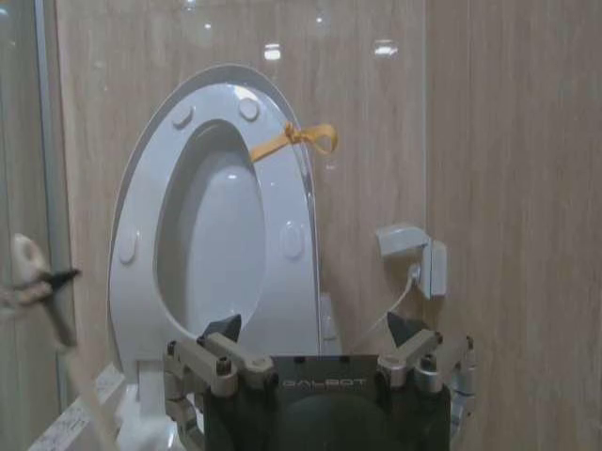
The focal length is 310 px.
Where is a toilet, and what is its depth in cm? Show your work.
Pixel: (213, 241)
Edge pixels: (110, 264), (316, 246)
Span in the image = sqrt((316 - 110)^2 + (264 - 246)^2) = 207 px
Real span ≈ 37.0 cm
Depth = focal length * real span / span in the image = 310 * 37.0 / 207 = 55.4 cm
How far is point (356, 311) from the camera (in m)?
0.857
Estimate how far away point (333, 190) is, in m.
0.862
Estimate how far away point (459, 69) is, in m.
0.616
